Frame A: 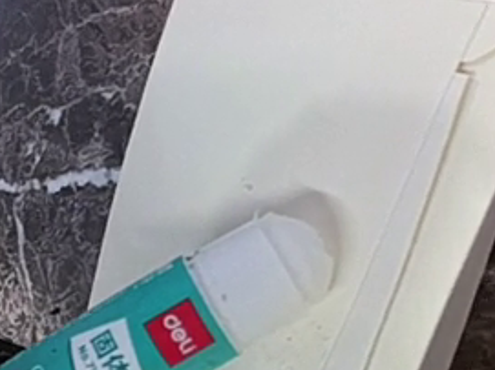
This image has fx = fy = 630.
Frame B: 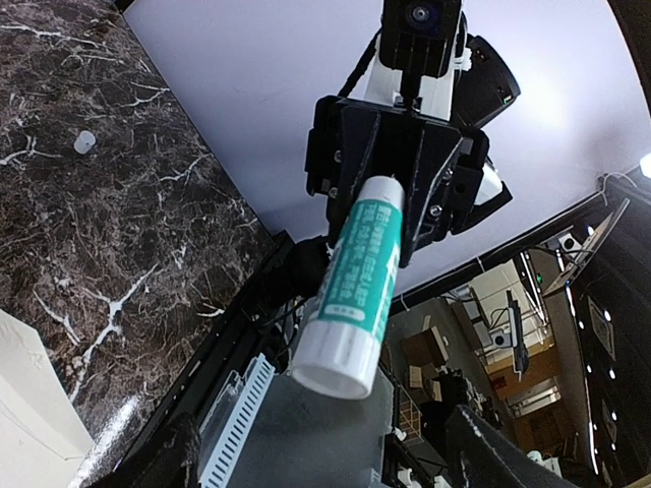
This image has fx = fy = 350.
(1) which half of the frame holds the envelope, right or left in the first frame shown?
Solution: Right.
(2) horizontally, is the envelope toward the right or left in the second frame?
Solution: Left.
